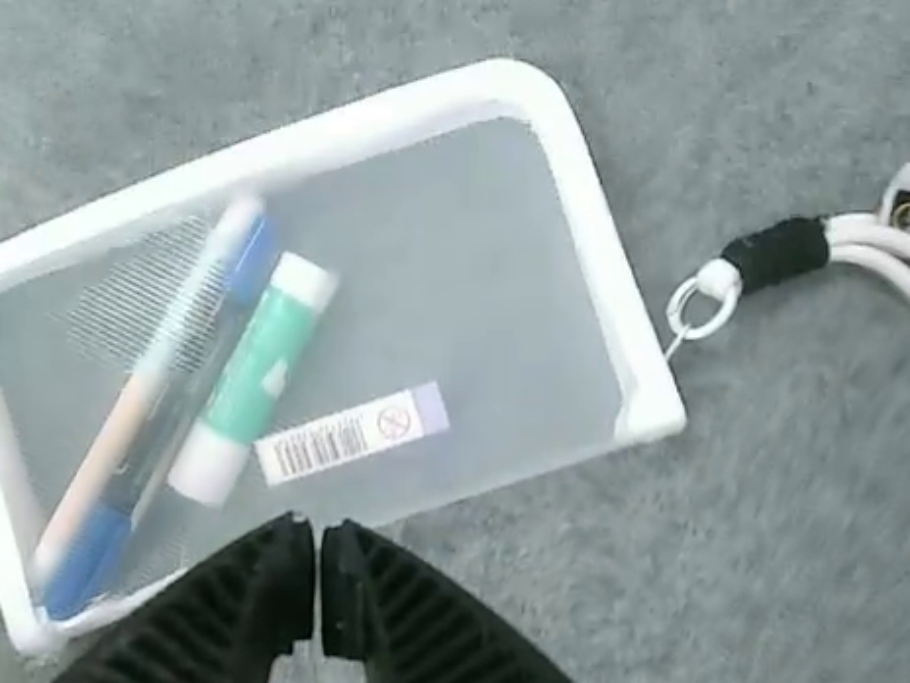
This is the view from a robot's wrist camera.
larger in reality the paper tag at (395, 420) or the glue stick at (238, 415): the glue stick
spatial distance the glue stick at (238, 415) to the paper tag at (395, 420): 0.050 m
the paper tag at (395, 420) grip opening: 0.016 m
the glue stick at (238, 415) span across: 0.019 m
